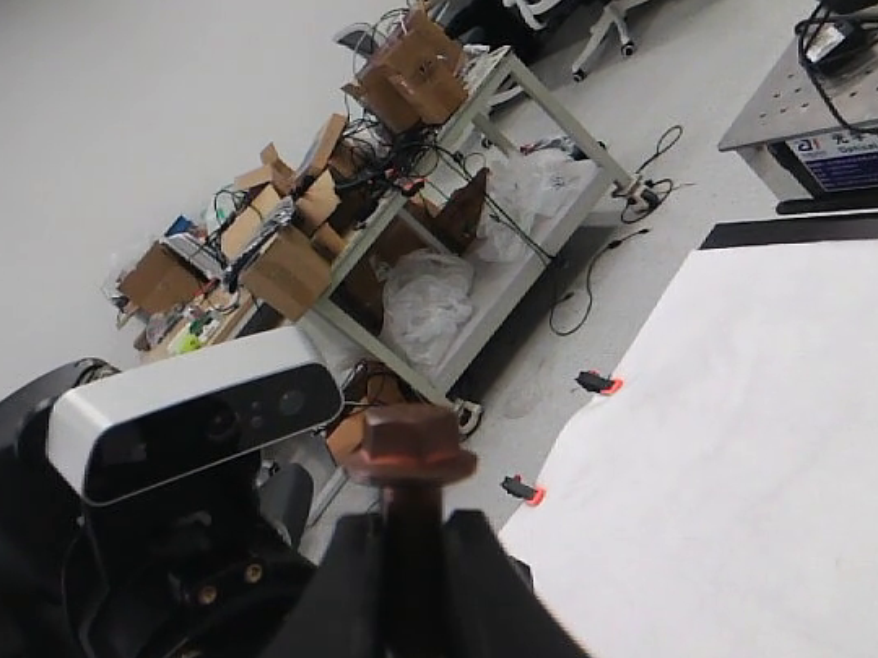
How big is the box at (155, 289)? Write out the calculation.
Real size ~ 25.7 cm
Opposite edges: (139, 307), (181, 262)
Apparent size = sqrt((181 - 139)**2 + (307 - 262)**2) = 62 px
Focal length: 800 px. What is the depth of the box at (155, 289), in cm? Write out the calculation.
Depth = focal length * real size / apparent size = 800 * 25.7 / 62 = 331.6 cm
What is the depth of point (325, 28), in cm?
399.0
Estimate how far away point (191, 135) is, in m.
3.818
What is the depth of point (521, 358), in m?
2.556
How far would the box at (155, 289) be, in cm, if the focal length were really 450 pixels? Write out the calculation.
Depth = focal length * real size / apparent size = 450 * 25.7 / 62 = 186.5 cm
